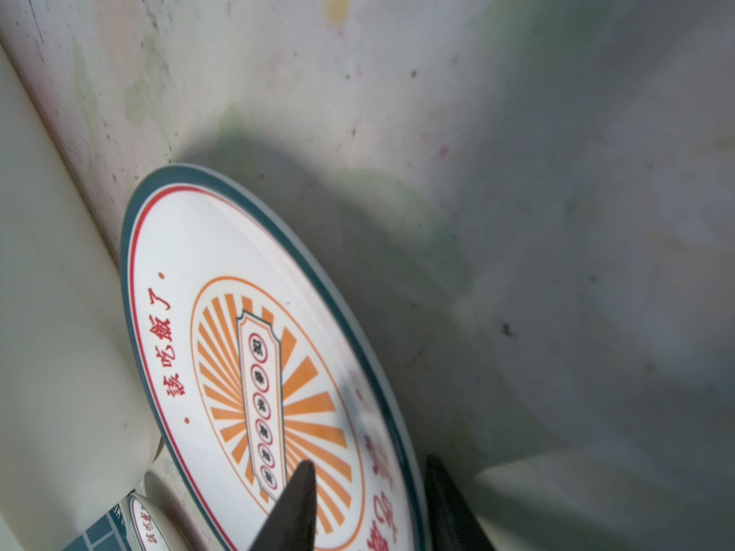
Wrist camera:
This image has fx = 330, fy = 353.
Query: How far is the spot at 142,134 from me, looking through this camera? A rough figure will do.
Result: 6 inches
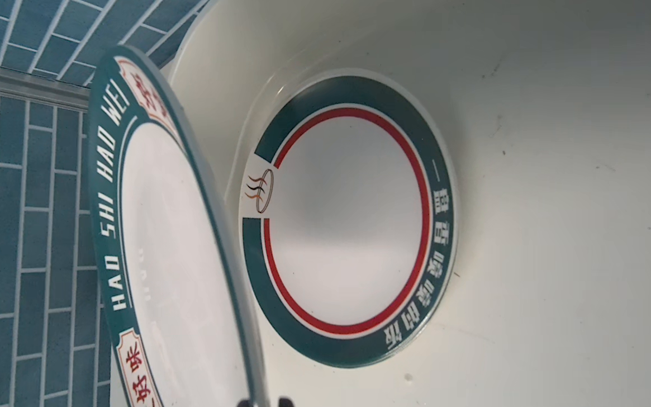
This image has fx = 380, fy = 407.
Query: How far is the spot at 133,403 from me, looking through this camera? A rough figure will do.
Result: 7 inches
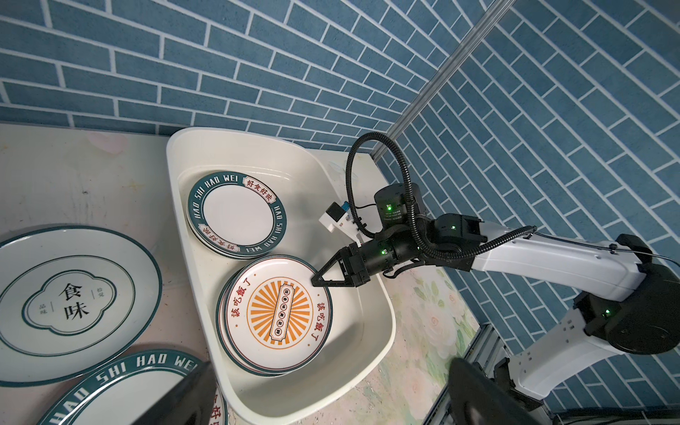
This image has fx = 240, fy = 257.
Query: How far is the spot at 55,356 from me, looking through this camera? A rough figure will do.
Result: 10 inches
